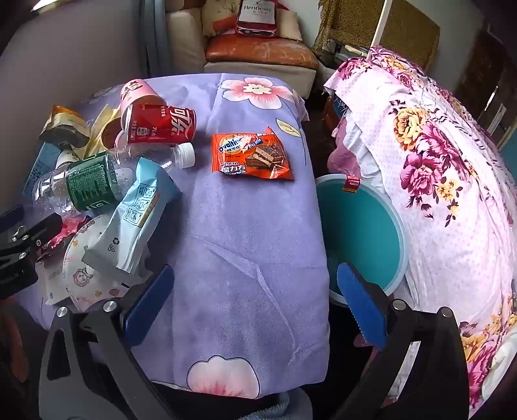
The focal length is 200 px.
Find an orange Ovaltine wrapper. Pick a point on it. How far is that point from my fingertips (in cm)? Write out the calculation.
Where the fingertips would meet: at (256, 263), depth ≈ 12.9 cm
Orange Ovaltine wrapper: at (252, 157), depth ≈ 24.3 cm
Forward = object depth − fingertip depth = 24.3 − 12.9 = 11.4 cm
Right of the fingertips ≈ -0.5 cm
Down from the fingertips ≈ -10.1 cm
Total distance = √(forward² + right² + down²) = √(11.4² + (-0.5)² + (-10.1)²) = 15.2 cm
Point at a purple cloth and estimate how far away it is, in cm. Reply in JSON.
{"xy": [246, 233], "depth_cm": 21.1}
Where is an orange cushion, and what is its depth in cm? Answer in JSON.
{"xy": [258, 52], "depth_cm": 82.8}
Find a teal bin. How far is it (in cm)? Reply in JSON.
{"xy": [402, 239], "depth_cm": 29.0}
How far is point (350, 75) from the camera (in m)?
0.532
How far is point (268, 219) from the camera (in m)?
0.223
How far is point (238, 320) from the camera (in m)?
0.167
